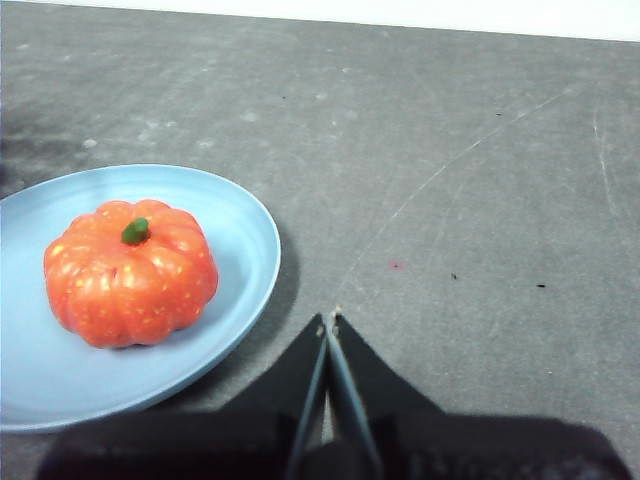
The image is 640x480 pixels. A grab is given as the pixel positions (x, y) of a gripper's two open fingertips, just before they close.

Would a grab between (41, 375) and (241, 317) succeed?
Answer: No

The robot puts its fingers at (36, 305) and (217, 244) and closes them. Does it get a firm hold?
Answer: Yes

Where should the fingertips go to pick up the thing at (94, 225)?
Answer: [[36, 308], [218, 246]]

